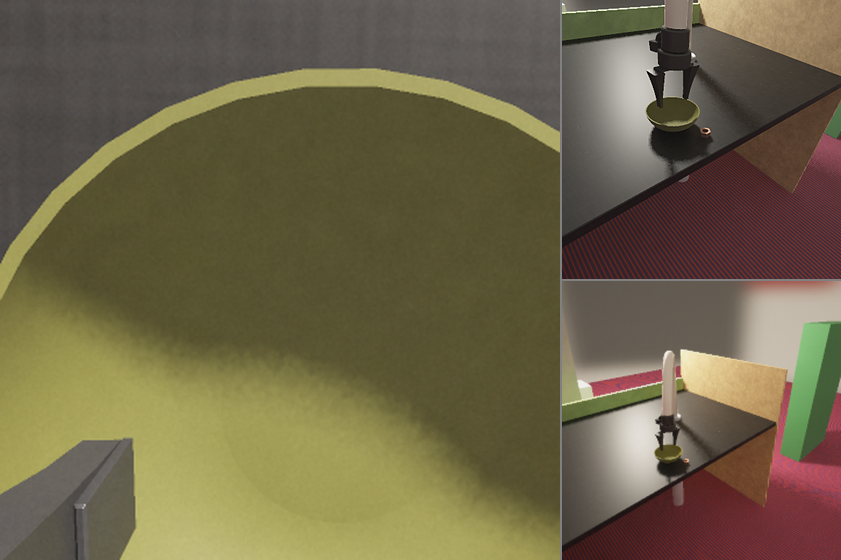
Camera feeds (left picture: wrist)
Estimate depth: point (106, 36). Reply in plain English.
The camera sees point (106, 36) at a depth of 183 millimeters.
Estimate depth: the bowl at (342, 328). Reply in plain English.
The camera sees the bowl at (342, 328) at a depth of 182 millimeters.
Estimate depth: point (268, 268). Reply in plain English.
The camera sees point (268, 268) at a depth of 181 millimeters.
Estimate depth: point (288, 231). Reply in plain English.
The camera sees point (288, 231) at a depth of 177 millimeters.
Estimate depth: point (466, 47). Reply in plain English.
The camera sees point (466, 47) at a depth of 176 millimeters.
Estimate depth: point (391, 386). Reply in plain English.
The camera sees point (391, 386) at a depth of 183 millimeters.
